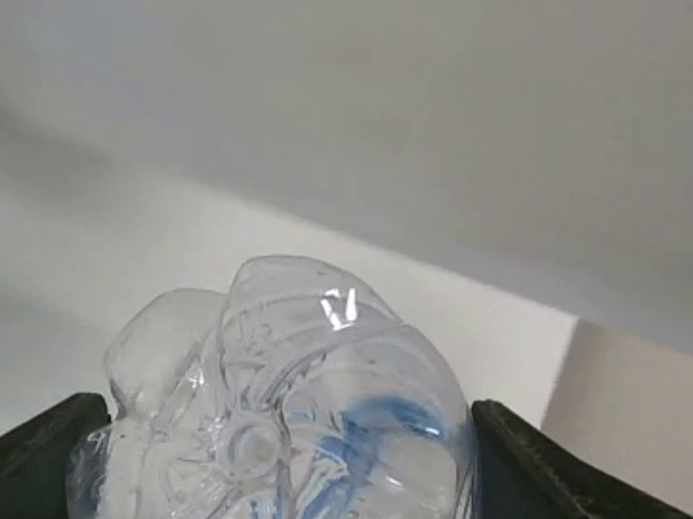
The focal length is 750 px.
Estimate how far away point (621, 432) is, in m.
0.896
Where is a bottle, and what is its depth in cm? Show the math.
Position in the image: (273, 493)
Opposite edges: (69, 484), (474, 449)
Size in pixels = sqrt((474 - 69)^2 + (484 - 449)^2) = 407 px
Actual size ≈ 7.2 cm
Distance = focal length * actual size / size in pixels = 750 * 7.2 / 407 = 13.3 cm
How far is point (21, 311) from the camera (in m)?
0.330
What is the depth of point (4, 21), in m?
0.237
